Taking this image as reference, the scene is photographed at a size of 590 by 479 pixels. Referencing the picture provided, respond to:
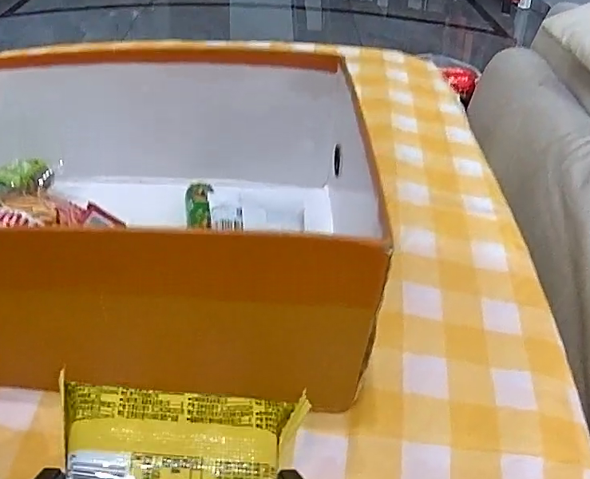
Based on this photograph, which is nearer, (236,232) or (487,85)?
(236,232)

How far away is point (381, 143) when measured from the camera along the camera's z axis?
1.781 ft

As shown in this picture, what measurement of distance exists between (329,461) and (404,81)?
0.493m

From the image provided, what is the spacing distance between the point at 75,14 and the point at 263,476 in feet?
7.883

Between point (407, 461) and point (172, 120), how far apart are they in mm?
288

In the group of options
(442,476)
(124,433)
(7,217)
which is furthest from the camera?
(7,217)

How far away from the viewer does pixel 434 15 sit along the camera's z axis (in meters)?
2.370

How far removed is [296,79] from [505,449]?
0.276 meters

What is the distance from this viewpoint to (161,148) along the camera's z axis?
1.470 feet

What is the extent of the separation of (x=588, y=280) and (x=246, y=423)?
0.525m

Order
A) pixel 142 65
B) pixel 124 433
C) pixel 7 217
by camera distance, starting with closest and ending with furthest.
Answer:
pixel 124 433, pixel 7 217, pixel 142 65

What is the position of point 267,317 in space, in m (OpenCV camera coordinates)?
(-0.012, 0.035, 0.266)

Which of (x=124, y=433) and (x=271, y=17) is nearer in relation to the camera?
(x=124, y=433)

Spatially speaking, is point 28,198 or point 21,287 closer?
point 21,287

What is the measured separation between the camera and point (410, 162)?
1.711ft

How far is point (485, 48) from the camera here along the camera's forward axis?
83.70 inches

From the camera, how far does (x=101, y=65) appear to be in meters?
0.403

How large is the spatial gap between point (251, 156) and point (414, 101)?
25.0 cm

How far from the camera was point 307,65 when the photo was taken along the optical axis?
41.2cm

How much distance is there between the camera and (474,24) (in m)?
2.349

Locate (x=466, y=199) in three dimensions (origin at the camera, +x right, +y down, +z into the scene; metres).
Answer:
(0.144, -0.037, 0.488)

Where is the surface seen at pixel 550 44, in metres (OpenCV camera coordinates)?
(0.413, -0.317, 0.856)

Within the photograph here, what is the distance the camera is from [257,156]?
0.457m
